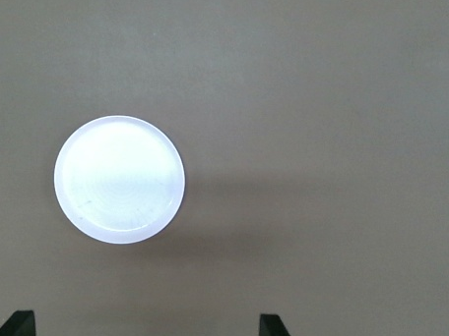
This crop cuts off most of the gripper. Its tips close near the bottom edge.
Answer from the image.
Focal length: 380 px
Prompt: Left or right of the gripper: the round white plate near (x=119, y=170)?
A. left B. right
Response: A. left

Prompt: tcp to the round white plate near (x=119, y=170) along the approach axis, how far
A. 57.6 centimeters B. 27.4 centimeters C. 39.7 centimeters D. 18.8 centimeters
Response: C. 39.7 centimeters

